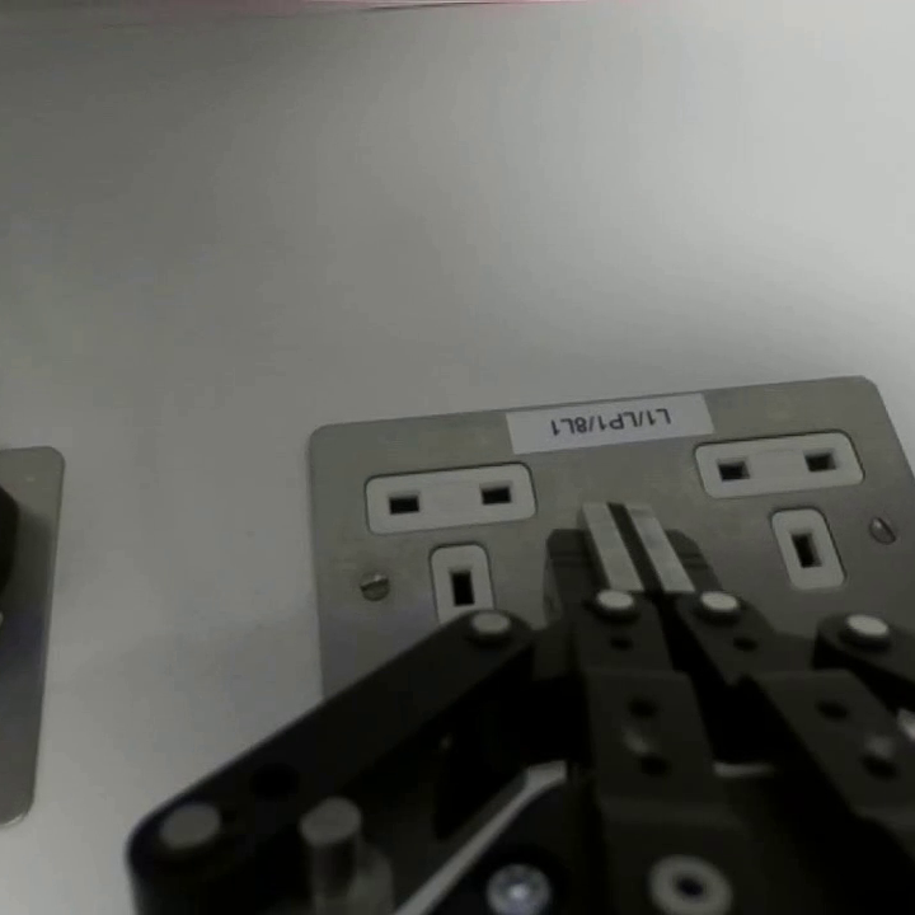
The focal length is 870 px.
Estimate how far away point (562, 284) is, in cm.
24.0
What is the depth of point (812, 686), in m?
0.101
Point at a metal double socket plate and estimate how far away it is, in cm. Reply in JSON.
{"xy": [608, 453], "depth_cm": 21.6}
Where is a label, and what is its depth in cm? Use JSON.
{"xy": [653, 417], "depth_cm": 22.1}
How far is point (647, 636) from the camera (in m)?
0.117
